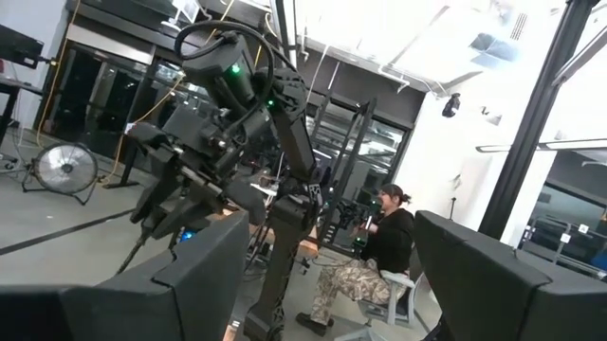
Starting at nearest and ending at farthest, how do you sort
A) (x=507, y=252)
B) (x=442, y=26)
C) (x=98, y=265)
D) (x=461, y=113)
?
(x=507, y=252) < (x=98, y=265) < (x=442, y=26) < (x=461, y=113)

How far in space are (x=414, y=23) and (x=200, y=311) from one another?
3.787m

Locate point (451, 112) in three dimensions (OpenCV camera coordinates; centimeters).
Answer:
(208.1, -87.2, 434.4)

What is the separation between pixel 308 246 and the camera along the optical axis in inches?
74.37

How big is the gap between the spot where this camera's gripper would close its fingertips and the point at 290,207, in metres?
0.482

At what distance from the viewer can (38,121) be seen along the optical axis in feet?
14.359

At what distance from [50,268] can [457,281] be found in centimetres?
281.3

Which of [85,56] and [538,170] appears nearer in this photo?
[538,170]

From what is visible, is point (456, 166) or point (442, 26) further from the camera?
point (456, 166)

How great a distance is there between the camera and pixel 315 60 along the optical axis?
471.6 cm

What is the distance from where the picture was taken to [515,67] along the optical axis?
2.819 m

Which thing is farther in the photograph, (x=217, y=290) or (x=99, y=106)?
(x=99, y=106)

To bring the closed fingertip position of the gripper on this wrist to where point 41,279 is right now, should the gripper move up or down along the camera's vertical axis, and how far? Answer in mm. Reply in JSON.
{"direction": "down", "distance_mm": 678}

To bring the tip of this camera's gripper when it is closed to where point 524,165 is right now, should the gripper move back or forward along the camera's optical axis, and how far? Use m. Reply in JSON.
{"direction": "forward", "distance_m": 0.487}

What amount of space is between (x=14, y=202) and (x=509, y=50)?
468.4 cm

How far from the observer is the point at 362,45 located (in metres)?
4.150

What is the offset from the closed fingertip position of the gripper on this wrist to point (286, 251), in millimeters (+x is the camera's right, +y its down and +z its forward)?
(-47, 135, 497)

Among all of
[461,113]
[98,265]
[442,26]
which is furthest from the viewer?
[461,113]

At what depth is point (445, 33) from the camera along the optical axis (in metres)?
3.242

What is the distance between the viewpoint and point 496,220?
0.600 metres

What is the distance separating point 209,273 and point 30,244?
10.111ft

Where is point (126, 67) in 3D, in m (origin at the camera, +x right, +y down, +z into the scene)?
(-2.637, -1.563, 4.492)

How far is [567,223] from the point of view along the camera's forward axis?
12.105 feet

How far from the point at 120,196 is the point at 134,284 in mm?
4530

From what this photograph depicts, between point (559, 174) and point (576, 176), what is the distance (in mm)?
188

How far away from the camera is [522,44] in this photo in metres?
2.576

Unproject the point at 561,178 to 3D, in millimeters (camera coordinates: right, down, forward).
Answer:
(3135, 62, 3726)
